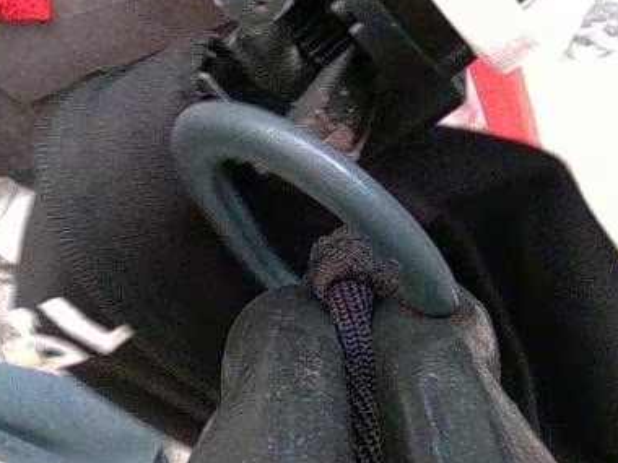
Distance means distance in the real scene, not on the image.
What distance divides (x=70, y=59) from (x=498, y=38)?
968 mm

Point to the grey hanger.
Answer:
[295,176]

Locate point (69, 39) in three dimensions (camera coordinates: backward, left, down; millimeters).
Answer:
(-960, 350, -278)

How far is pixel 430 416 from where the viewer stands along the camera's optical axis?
6.0 cm

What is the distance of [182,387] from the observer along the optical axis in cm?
15.8

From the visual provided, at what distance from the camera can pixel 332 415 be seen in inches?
2.41

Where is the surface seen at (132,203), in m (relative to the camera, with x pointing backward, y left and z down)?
(-0.129, 0.035, -0.005)

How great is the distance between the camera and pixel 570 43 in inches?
41.18

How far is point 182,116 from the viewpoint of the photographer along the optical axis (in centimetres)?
8.4

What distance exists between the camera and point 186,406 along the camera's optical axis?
0.16m

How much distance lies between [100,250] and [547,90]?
3.270 feet

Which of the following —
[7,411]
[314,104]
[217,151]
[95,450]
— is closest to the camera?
[217,151]

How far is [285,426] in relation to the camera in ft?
0.19

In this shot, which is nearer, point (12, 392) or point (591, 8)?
point (12, 392)

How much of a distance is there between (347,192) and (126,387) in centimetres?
11.2

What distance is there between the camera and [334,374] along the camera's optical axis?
0.07 metres

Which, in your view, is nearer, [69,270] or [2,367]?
[69,270]

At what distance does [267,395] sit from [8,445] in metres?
0.56
